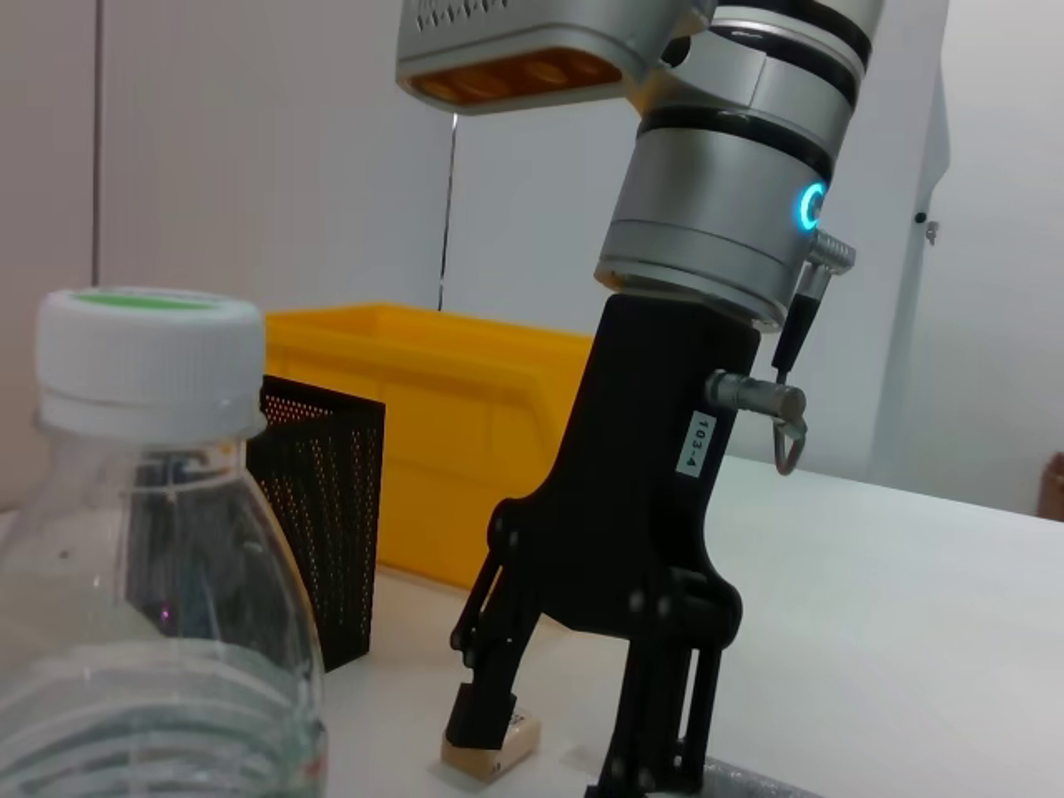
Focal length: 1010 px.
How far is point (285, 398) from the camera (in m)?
0.446
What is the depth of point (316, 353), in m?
0.519
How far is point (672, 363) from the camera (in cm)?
28.9
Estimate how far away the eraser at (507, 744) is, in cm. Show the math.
Real span: about 3.4 cm
Edges: (451, 767), (539, 732)
Apparent span = sqrt((539 - 451)^2 + (767 - 732)^2) = 95 px
Depth = focal length * real span / apparent span = 1010 * 3.4 / 95 = 36.1 cm
